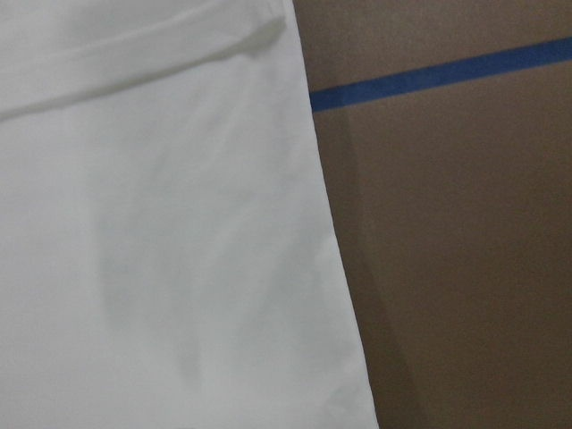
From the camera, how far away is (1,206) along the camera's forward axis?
22.1 centimetres

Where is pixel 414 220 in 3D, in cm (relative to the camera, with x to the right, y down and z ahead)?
(5.7, 0.3, 18.7)

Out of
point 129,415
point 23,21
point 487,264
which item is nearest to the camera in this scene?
point 487,264

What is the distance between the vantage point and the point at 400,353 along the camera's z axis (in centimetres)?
18.6

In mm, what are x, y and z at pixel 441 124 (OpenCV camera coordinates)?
(70, -40, 186)

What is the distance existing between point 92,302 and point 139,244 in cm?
3.9

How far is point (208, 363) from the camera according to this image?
19.5 cm

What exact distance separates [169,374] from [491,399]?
146mm

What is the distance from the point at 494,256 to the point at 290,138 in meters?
0.10

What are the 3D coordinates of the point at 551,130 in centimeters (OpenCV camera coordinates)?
(11.4, -3.6, 17.8)

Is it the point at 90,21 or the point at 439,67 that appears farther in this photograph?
the point at 90,21

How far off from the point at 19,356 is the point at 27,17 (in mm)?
181

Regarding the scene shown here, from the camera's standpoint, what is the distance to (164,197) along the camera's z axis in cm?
20.2

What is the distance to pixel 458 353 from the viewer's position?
0.596 feet

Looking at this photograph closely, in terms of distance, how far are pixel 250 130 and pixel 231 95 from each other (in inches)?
0.79

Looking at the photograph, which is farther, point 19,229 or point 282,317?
point 19,229

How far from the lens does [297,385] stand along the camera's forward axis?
18.6cm

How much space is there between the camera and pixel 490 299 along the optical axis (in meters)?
0.18

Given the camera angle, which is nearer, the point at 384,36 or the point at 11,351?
the point at 384,36

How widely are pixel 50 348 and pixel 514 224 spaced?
0.759ft

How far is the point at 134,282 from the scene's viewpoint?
20.4 cm

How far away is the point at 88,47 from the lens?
0.21 meters

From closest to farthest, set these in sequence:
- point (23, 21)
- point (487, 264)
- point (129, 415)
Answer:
point (487, 264)
point (129, 415)
point (23, 21)
